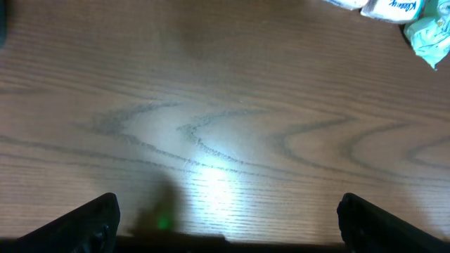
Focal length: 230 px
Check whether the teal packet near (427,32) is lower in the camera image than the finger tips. no
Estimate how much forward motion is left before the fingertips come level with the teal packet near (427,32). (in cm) 19.6 centimeters
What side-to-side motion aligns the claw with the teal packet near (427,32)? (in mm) 219 millimeters right
